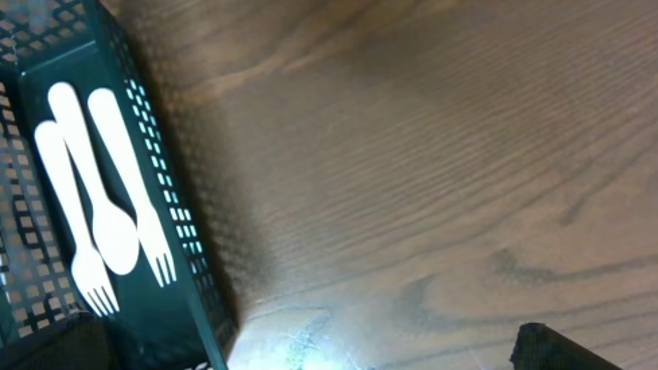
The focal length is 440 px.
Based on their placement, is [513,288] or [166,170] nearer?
[166,170]

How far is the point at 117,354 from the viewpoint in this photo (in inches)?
12.49

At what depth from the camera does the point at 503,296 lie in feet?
1.03

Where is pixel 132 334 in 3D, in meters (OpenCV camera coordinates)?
(-0.148, 0.112, 0.318)

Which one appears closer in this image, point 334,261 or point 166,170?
point 166,170

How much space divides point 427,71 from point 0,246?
0.32 m

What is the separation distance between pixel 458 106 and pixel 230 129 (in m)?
0.17

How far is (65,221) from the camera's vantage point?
325 mm

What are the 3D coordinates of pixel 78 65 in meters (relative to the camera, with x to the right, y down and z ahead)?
(-0.200, -0.096, 0.338)

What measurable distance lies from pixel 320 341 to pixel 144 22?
0.28 metres

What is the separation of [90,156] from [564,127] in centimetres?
35.4

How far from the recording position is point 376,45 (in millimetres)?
332

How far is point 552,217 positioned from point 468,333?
101mm

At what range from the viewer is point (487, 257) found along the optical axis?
1.042 feet

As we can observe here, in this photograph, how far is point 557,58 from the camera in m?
0.32

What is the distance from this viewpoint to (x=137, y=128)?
10.39 inches

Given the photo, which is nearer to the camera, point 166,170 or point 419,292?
point 166,170

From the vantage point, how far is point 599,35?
0.32m

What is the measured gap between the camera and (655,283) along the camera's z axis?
31.1 centimetres

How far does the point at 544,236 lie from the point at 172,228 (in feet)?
0.83

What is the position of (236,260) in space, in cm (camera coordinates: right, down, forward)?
(-7.1, 5.7, 32.7)
